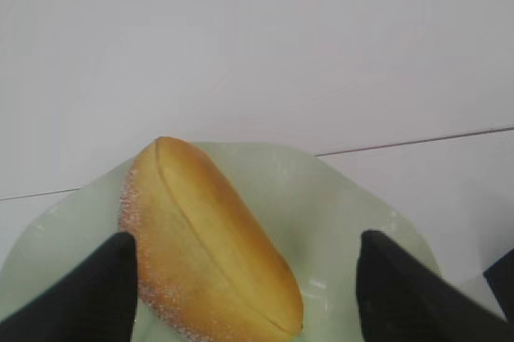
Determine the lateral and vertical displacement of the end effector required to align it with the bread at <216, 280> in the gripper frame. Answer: Shift 0.013 m left and 0.056 m down.
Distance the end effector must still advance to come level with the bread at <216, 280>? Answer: Around 0.066 m forward.
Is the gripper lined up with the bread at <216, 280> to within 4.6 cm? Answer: no
